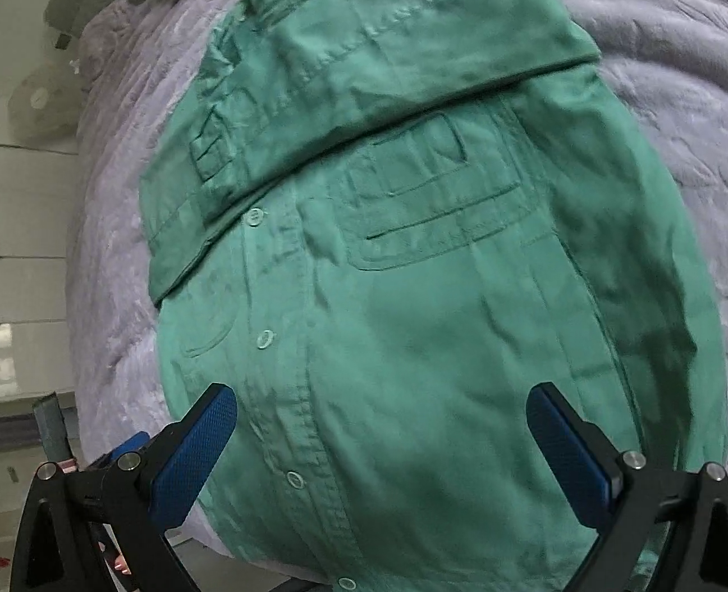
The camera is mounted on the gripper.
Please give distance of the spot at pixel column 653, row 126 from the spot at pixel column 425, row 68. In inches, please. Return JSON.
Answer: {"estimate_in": 5.8}
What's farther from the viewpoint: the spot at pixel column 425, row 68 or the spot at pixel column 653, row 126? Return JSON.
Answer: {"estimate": "spot at pixel column 425, row 68"}
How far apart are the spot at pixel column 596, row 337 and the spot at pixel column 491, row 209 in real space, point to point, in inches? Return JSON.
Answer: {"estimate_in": 3.4}
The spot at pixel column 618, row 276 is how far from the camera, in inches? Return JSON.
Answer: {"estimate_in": 5.0}
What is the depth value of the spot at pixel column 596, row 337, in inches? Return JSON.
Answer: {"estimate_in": 5.3}
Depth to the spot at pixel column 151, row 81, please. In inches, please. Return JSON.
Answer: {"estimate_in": 18.8}
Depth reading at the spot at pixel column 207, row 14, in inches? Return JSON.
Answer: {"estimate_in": 15.1}
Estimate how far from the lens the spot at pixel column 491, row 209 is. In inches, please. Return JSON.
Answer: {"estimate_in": 6.8}
